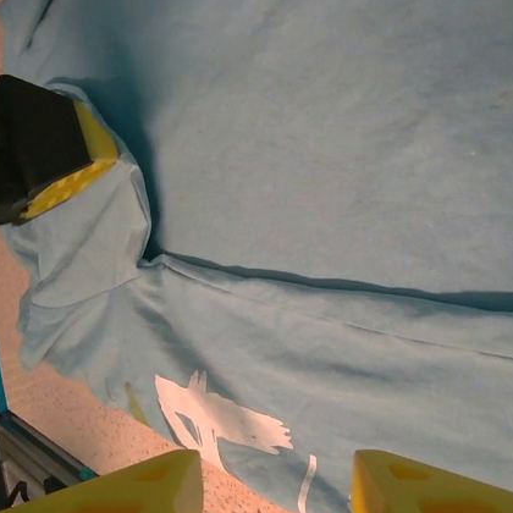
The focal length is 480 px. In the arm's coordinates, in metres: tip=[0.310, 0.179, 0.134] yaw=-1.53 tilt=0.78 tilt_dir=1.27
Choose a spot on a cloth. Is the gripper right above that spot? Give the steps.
Cloth: pixel (274, 375)
Spot straight below the gripper: (497, 331)
Gap right in the picture ~ -0.118 m
Gap up in the picture ~ -0.050 m
Picture right, in the arm's axes = (cos(yaw), sin(yaw)) = (cos(-1.53), sin(-1.53)) = (0.041, -0.999)
Picture up, in the arm's axes = (-sin(yaw), cos(yaw)) = (0.999, 0.041)
Move = gap right * picture right + gap up * picture up = -0.118 * (0.041, -0.999) + (-0.050) * (0.999, 0.041) = (-0.055, 0.116) m
Goal = tip + move = (0.310, 0.179) + (-0.055, 0.116) = (0.255, 0.295) m
Distance to move = sqrt((-0.055)**2 + 0.116**2) = 0.128 m
Lined up (within 0.02 m)? 0.128 >= 0.02, so no
